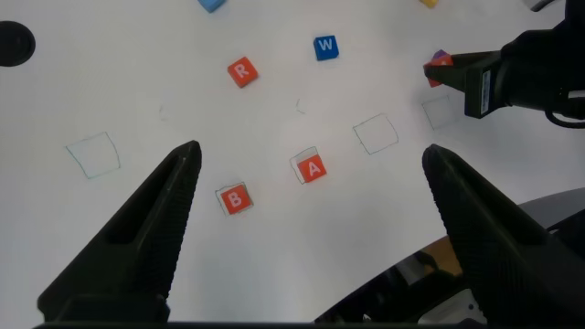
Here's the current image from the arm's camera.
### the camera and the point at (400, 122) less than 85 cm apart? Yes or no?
Yes.

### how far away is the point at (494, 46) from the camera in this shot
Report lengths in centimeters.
49.9 cm.

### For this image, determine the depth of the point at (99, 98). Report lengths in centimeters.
37.6 cm.

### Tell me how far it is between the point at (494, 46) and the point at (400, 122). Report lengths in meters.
0.232 m.

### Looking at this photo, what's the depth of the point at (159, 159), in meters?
0.382 m.

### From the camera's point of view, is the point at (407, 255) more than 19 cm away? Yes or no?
Yes.

